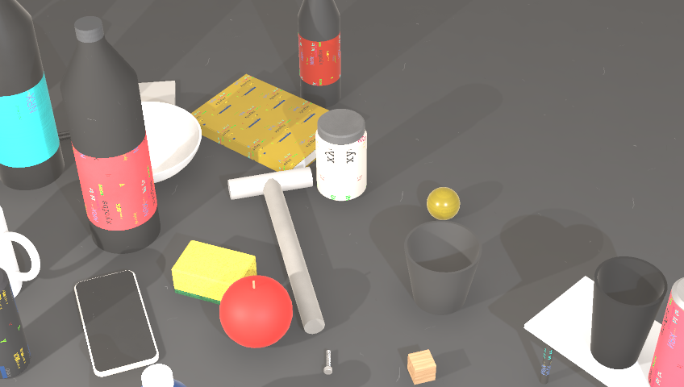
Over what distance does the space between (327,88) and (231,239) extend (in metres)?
0.31

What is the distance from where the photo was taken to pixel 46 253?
138.5cm

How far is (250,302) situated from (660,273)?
43.8 cm

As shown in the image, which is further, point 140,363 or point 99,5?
point 99,5

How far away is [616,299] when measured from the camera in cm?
114.1

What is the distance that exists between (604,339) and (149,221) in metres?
0.58

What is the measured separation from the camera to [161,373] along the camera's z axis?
1.07 m

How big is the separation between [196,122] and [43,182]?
0.22 metres

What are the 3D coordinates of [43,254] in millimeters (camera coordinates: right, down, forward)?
(-376, 77, 1384)

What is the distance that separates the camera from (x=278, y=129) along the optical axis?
1544mm

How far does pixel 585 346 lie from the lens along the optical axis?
3.802ft

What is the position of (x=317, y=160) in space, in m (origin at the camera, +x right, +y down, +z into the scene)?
(-0.032, -0.043, 1.433)

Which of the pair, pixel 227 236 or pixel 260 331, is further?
pixel 227 236

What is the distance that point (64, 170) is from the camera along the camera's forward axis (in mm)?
1509

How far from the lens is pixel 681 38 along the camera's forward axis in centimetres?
174.6

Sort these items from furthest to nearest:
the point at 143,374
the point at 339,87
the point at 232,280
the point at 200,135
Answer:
1. the point at 339,87
2. the point at 200,135
3. the point at 232,280
4. the point at 143,374

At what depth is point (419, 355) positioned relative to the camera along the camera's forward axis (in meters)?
1.22
